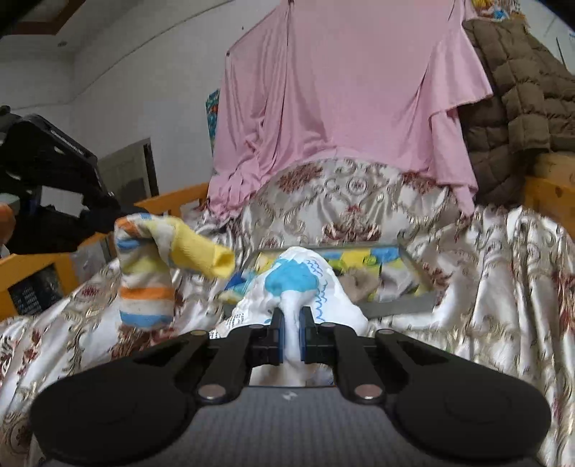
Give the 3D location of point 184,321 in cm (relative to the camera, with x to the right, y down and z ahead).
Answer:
(-18.1, 12.0, 41.7)

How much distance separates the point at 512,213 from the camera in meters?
0.47

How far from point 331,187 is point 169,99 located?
124.2cm

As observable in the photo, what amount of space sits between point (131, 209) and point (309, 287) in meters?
0.16

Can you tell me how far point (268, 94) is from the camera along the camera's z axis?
43.18 inches

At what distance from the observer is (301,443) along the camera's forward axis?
1.58 inches

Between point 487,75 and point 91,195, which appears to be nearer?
point 91,195

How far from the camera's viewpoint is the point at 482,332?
0.27 metres

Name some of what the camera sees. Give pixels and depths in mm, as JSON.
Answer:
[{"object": "white cloth", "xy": [298, 283], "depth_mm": 139}]

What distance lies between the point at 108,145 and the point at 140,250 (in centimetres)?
202.0

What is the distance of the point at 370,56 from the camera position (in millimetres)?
889

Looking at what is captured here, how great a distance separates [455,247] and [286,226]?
440mm

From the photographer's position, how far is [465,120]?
642 millimetres

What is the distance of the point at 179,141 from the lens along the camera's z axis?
1.38m

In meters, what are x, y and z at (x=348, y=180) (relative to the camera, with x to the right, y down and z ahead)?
(0.169, -0.205, 0.747)

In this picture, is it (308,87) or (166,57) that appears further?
(166,57)

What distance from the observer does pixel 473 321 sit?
0.982ft

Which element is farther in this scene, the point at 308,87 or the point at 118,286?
the point at 308,87
